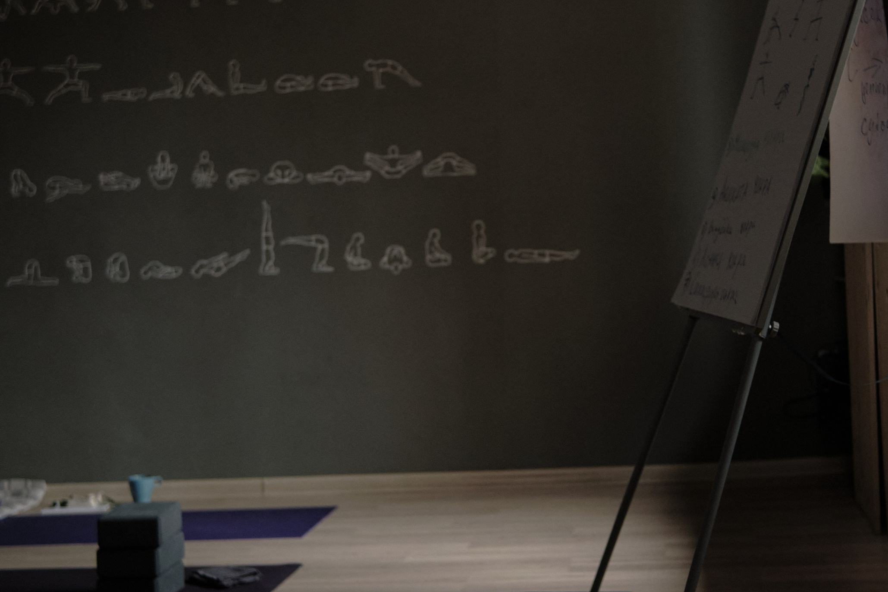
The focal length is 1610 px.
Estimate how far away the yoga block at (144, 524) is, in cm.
388.9
